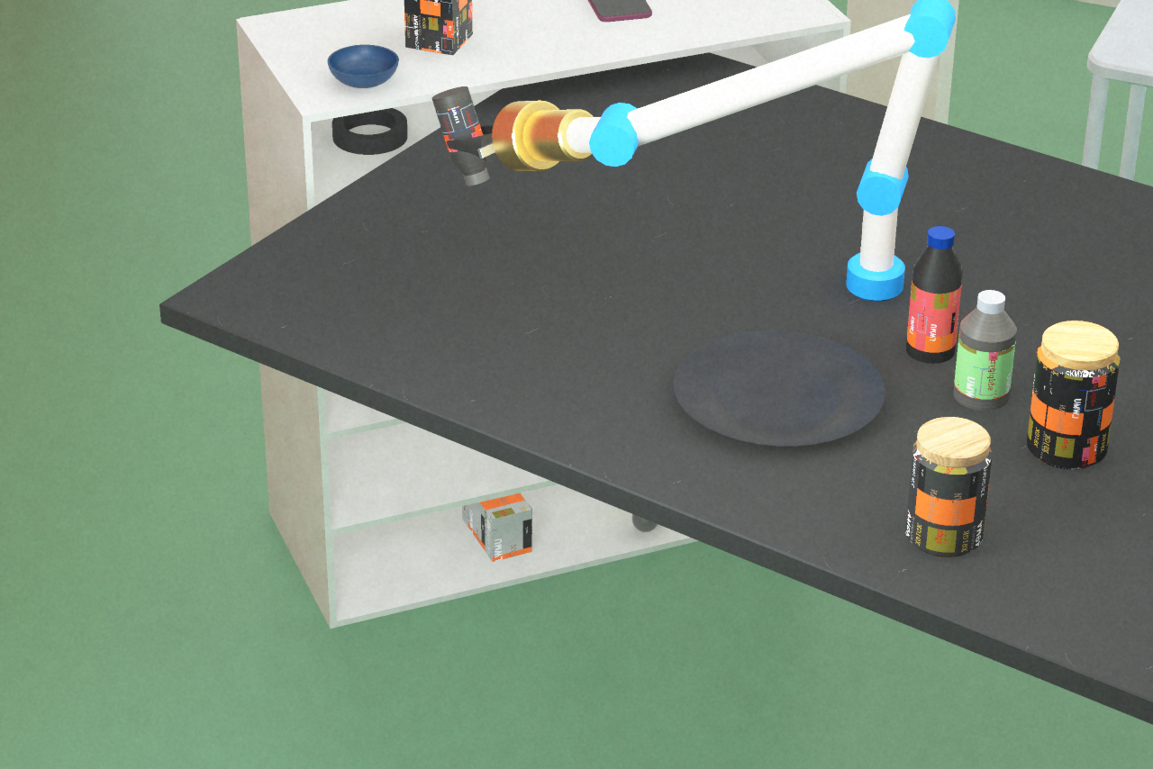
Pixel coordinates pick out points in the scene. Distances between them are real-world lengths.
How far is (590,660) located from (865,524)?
3.778 ft

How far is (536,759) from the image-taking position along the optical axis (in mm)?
3736

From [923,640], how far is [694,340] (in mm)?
1005

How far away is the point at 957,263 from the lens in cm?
304.9

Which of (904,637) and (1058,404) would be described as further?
(904,637)

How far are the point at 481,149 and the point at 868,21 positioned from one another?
193.3 cm

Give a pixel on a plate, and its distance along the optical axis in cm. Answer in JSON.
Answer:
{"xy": [779, 388], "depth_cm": 304.4}

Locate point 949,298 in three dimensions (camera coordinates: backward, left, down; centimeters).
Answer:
(-305.4, -42.4, -9.8)

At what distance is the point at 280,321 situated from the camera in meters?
3.166

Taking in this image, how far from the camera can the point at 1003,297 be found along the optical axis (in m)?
2.971

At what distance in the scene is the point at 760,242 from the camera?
3329mm

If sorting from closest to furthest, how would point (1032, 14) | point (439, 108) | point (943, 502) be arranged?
point (943, 502) → point (439, 108) → point (1032, 14)

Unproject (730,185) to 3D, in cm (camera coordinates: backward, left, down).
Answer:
(-345.2, -19.8, -25.6)

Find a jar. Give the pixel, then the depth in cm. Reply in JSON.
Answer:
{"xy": [1073, 394], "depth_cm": 286.2}

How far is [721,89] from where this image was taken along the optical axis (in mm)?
3016

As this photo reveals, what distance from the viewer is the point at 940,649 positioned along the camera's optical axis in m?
3.947

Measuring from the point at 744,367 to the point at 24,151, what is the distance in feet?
8.268

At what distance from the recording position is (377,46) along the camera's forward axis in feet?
11.876

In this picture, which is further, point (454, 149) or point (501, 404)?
point (454, 149)
